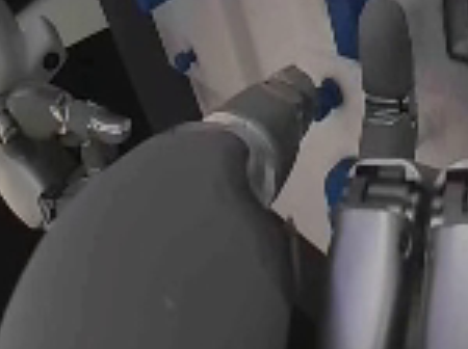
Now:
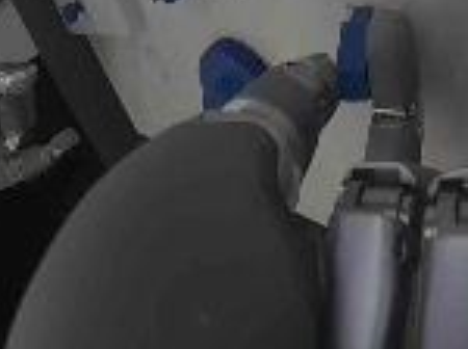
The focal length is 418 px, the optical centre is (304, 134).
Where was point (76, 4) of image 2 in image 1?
[189, 54]
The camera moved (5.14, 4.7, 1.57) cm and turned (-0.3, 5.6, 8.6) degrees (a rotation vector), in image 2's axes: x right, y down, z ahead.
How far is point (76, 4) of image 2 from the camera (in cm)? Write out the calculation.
Match in image 1: (189, 54)
Lens distortion: too large to triangulate
Depth ≈ 28.9 cm
